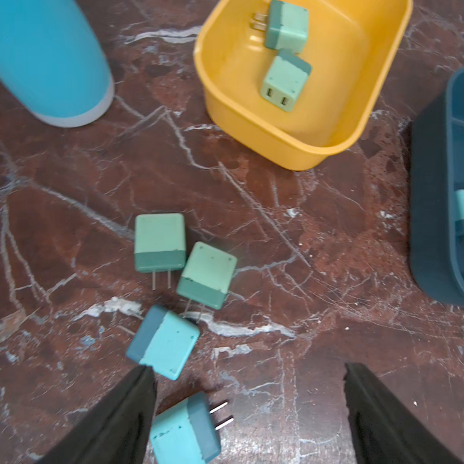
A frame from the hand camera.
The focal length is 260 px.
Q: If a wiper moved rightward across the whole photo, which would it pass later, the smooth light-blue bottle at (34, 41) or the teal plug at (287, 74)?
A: the teal plug
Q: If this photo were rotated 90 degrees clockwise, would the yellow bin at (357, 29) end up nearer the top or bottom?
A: bottom
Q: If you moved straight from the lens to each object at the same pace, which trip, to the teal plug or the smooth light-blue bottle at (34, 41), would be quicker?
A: the smooth light-blue bottle
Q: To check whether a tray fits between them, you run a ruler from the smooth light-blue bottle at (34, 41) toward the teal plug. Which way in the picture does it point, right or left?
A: right
